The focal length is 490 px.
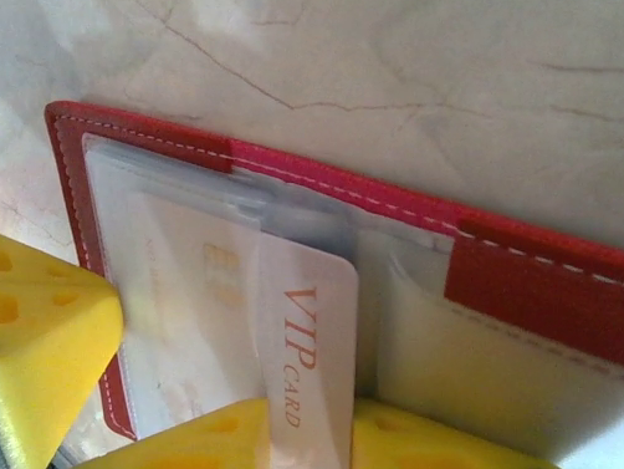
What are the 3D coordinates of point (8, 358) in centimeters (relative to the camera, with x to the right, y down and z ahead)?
(-5.2, 2.1, 8.1)

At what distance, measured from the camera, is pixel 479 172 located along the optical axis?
6.2cm

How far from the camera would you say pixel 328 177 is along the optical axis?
73 mm

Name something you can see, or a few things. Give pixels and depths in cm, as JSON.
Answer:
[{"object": "white credit card", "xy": [311, 351], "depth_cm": 7.9}]

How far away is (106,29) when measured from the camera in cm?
9.6

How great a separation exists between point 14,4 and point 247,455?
115 millimetres

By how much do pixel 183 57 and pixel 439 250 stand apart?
0.06 meters

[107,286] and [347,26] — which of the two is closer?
[347,26]

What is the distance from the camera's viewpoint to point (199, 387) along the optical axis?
107 millimetres

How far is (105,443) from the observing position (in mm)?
206

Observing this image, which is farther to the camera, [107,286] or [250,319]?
[107,286]

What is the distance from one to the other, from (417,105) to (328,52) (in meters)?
0.01

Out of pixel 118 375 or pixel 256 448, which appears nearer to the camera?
pixel 256 448

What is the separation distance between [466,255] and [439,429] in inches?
1.18

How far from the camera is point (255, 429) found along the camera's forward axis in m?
0.08

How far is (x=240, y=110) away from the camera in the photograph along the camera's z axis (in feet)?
0.27

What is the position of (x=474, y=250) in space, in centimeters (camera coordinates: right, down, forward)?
(2.0, 0.2, 6.2)

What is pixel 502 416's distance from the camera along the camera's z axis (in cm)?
6.8
